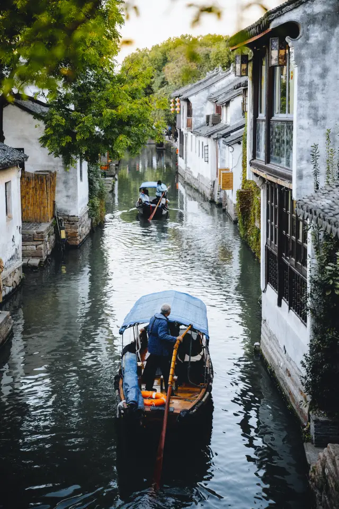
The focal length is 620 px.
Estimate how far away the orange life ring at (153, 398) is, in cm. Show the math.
Endpoints: (142, 396), (166, 397)
Physical size: about 39.2 cm
Size in pixels = sqrt((166 - 142)^2 + (397 - 396)^2) = 24 px
Depth = focal length * physical size / size in pixels = 620 * 39.2 / 24 = 1012.7 cm
